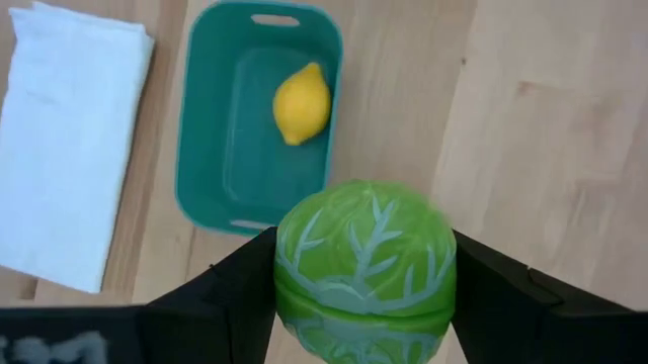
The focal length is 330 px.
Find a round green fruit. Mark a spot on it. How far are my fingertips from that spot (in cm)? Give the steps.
Where the fingertips would meet: at (357, 239), depth ≈ 10.9 cm
Round green fruit: at (365, 265), depth ≈ 7.4 cm
Ahead = object depth - fingertip depth = 7.4 - 10.9 = -3.5 cm
Right of the fingertips ≈ -0.2 cm
Down from the fingertips ≈ 0.0 cm
Straight-line distance = sqrt(ahead^2 + right^2 + down^2) = sqrt((-3.5)^2 + (-0.2)^2 + 0.0^2) = 3.5 cm
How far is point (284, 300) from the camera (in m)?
0.08
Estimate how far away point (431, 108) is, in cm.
26.4
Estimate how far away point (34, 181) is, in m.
0.29
